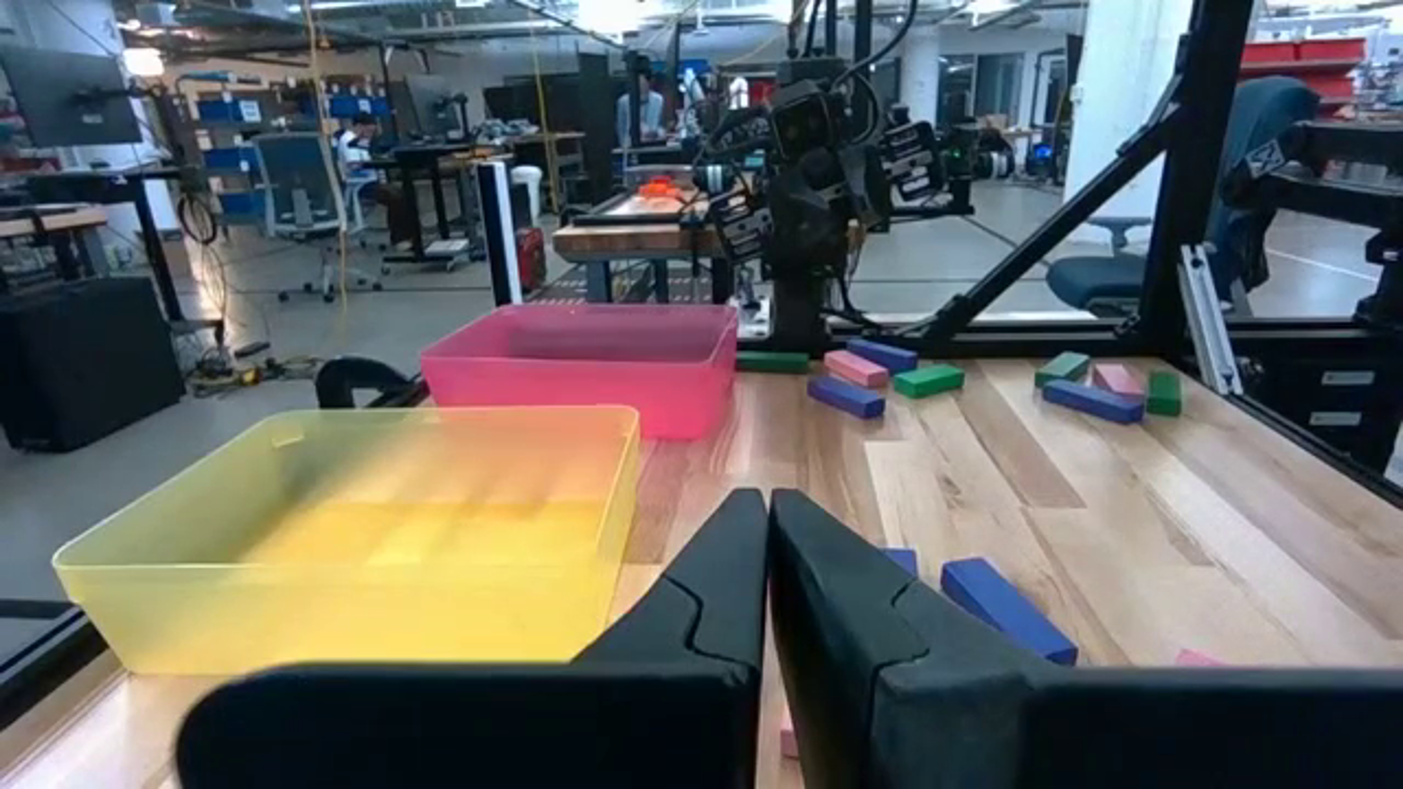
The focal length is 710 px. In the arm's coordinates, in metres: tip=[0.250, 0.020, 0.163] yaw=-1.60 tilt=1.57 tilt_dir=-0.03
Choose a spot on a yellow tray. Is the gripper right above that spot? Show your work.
Yellow tray: at (382, 535)
Where the gripper would land: below the picture
Gap right in the picture ≈ -0.230 m
Gap up in the picture ≈ 0.299 m
Picture right, in the arm's axes = (cos(yaw), sin(yaw)) = (cos(-1.60), sin(-1.60)) = (-0.029, -1.000)
Picture up, in the arm's axes = (-sin(yaw), cos(yaw)) = (1.000, -0.029)
Move = gap right · picture right + gap up · picture up = -0.230 · (-0.029, -1.000) + 0.299 · (1.000, -0.029) = (0.306, 0.221) m
New position = tip + move = (0.250, 0.020) + (0.306, 0.221) = (0.556, 0.241) m
Length of the move = √(0.306² + 0.221²) = 0.377 m
Lined up (within 0.02 m)? 0.377 ≥ 0.02, so no
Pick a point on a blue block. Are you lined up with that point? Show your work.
Blue block: at (976, 588)
Where the gripper would land: below the picture
Gap right in the picture ≈ 0.117 m
Gap up in the picture ≈ 0.211 m
Picture right, in the arm's axes = (cos(yaw), sin(yaw)) = (cos(-1.60), sin(-1.60)) = (-0.029, -1.000)
Picture up, in the arm's axes = (-sin(yaw), cos(yaw)) = (1.000, -0.029)
Move = gap right · picture right + gap up · picture up = 0.117 · (-0.029, -1.000) + 0.211 · (1.000, -0.029) = (0.208, -0.123) m
New position = tip + move = (0.250, 0.020) + (0.208, -0.123) = (0.458, -0.103) m
Length of the move = √(0.208² + (-0.123)²) = 0.242 m
Lined up (within 0.02 m)? 0.242 ≥ 0.02, so no
